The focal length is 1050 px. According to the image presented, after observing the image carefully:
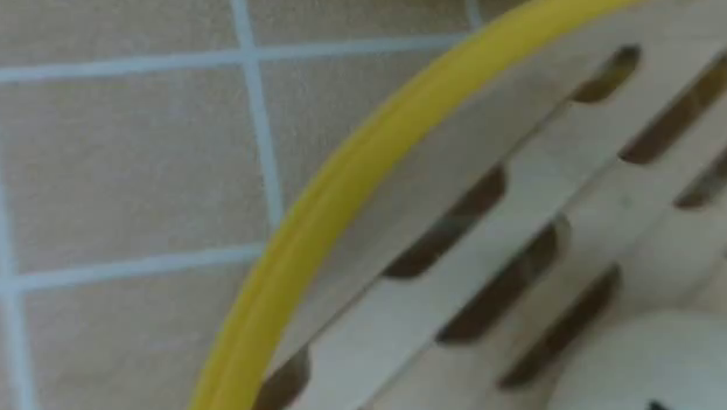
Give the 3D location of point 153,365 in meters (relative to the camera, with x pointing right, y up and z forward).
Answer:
(-0.038, -0.029, 0.199)

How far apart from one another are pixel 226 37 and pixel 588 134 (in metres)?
0.075

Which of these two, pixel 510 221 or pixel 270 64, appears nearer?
pixel 510 221

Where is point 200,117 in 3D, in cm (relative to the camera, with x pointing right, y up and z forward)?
(-3.1, 1.7, 21.1)

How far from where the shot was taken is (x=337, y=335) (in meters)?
0.179

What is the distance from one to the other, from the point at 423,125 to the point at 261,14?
7.7cm

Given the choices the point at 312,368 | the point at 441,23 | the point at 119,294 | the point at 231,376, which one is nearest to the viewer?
the point at 231,376

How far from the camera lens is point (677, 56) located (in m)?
0.199

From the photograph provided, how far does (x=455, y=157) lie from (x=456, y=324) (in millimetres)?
29

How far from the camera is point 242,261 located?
0.205 m

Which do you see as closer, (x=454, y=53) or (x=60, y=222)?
(x=454, y=53)

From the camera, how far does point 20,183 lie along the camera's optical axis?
20.2cm

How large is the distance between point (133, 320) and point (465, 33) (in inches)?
3.51

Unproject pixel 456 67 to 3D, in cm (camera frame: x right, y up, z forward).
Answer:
(1.4, 2.0, 15.4)

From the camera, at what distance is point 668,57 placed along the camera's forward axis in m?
0.199

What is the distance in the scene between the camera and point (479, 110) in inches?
6.95

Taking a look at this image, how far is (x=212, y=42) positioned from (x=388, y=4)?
0.121 feet

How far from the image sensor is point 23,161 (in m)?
0.203

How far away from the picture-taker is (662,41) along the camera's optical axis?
0.197 metres

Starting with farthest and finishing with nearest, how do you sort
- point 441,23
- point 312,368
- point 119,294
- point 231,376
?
point 441,23
point 119,294
point 312,368
point 231,376

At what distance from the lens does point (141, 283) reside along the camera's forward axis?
202 millimetres

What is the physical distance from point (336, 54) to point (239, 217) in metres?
0.040

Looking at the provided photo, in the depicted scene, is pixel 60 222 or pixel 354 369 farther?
pixel 60 222
